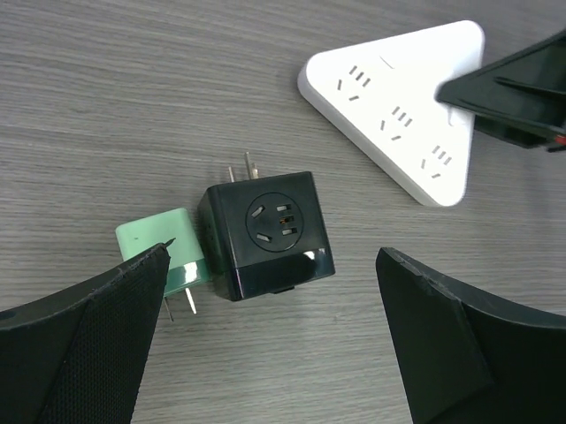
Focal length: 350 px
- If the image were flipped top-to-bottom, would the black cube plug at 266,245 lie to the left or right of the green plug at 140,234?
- right
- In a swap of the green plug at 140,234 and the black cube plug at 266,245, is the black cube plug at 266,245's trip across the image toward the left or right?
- left
